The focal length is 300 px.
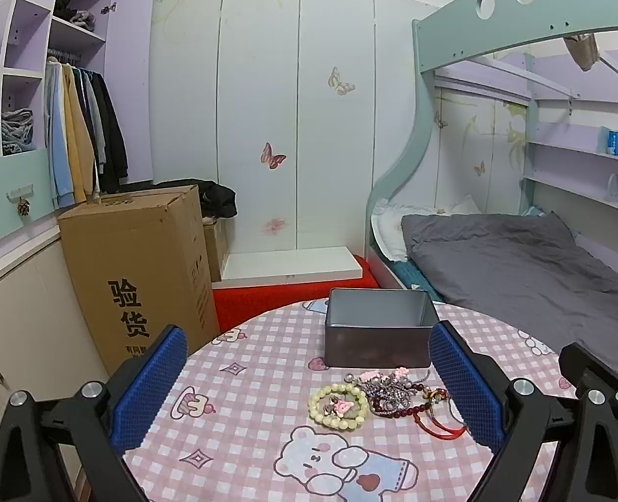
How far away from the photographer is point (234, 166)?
142.9cm

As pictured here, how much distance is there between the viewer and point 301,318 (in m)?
0.479

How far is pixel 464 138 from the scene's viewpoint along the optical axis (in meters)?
1.505

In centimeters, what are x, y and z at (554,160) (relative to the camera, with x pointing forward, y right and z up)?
(134.7, 151.3, 54.1)

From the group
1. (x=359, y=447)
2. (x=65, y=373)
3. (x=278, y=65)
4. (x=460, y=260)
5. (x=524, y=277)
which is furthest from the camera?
(x=278, y=65)

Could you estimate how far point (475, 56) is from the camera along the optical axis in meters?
0.864

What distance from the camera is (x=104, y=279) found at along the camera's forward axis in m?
0.807

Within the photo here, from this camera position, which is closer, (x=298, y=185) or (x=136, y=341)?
(x=136, y=341)

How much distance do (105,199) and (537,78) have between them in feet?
6.675

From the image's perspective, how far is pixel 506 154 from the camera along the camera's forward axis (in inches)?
61.48

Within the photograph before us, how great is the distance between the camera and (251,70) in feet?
4.146

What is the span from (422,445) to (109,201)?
107.4cm

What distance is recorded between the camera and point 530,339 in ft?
1.233

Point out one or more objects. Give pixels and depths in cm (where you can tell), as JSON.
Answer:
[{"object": "box", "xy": [377, 335], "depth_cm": 34.8}, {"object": "jewelry", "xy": [380, 396], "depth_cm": 31.6}, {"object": "table", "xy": [257, 500]}]

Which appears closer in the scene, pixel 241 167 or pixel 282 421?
pixel 282 421

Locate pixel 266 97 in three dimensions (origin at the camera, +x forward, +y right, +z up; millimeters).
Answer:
(1325, -208, 741)

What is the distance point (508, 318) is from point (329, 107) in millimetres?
1218

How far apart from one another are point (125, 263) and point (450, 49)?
150.1 cm
